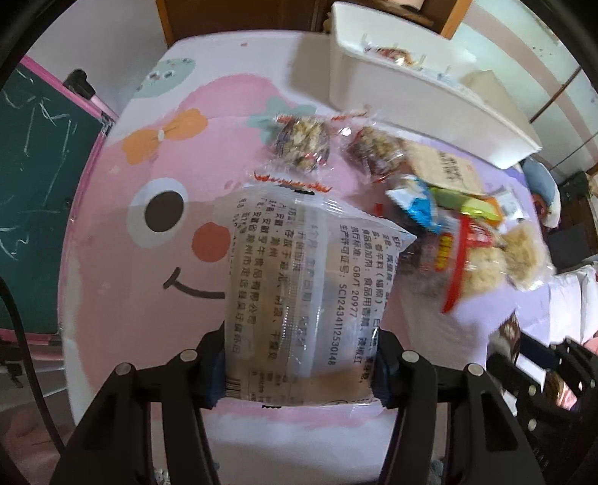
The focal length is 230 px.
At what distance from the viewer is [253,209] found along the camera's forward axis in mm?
92

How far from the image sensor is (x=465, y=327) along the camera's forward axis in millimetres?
175

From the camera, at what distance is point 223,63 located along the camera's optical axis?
0.846ft

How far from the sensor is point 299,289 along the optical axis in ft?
0.264

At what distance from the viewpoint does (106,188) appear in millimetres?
186

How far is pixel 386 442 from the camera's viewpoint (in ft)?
0.455

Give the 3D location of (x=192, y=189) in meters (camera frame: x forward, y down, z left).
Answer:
(0.192, -0.049, 0.095)

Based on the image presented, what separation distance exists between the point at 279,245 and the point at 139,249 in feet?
0.520

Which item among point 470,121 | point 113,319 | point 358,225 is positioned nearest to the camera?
point 358,225

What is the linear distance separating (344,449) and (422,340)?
117 mm

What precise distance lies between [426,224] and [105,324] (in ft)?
0.931

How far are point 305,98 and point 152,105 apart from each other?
0.659 feet

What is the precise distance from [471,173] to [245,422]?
345 mm

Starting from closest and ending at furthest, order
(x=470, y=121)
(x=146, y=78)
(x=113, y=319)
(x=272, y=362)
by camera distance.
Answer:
(x=272, y=362) < (x=113, y=319) < (x=470, y=121) < (x=146, y=78)

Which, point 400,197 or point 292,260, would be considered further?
point 400,197

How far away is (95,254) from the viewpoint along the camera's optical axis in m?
0.165

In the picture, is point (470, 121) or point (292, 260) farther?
point (470, 121)

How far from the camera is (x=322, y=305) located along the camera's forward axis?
0.262 ft

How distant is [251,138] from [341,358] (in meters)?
0.209

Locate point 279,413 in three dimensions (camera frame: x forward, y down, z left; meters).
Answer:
(0.144, 0.130, 0.014)

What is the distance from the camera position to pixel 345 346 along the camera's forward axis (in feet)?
0.258

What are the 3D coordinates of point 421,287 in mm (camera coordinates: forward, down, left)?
(183, 38, -108)

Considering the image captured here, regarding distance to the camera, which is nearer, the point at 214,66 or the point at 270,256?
the point at 270,256
